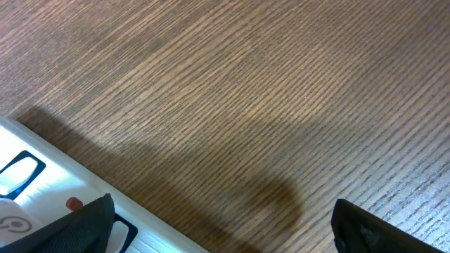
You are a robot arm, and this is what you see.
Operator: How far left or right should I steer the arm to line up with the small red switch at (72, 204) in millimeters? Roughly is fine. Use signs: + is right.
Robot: -68
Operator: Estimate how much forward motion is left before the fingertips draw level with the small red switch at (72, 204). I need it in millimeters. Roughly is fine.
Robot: 7
